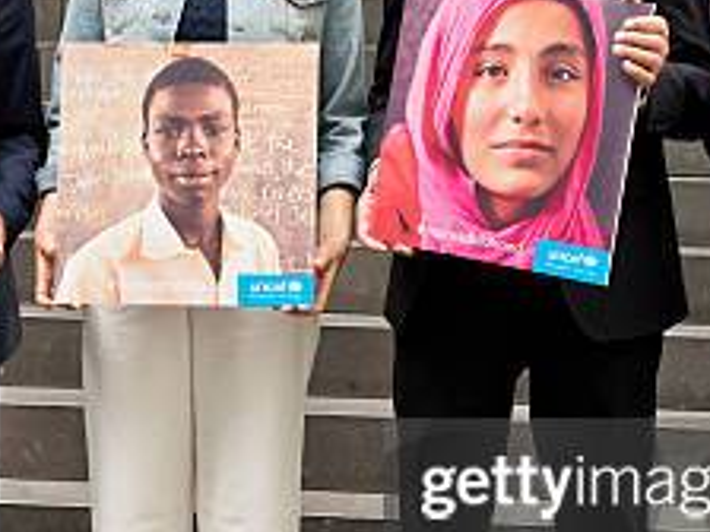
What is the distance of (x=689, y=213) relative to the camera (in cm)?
531

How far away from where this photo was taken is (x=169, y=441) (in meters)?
3.19

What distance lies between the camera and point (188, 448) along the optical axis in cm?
322

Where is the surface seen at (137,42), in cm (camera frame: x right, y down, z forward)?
(-37, -38, 304)

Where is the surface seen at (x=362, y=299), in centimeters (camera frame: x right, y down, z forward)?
(2, 9, 509)

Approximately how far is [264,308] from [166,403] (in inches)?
10.0

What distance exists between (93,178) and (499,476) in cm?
89

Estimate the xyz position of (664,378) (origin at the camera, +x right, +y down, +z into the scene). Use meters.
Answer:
(0.80, 0.29, 4.75)

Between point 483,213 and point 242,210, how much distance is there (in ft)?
1.32

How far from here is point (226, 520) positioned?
3195 millimetres

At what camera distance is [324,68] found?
3.21 metres

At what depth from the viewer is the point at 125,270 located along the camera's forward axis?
9.86 ft

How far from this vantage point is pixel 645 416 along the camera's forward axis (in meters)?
3.15

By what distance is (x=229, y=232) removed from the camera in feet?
9.89

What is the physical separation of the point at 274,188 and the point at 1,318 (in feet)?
2.08

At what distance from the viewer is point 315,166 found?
3.05 meters

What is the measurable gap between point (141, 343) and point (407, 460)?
523mm

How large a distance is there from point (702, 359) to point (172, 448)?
78.4 inches
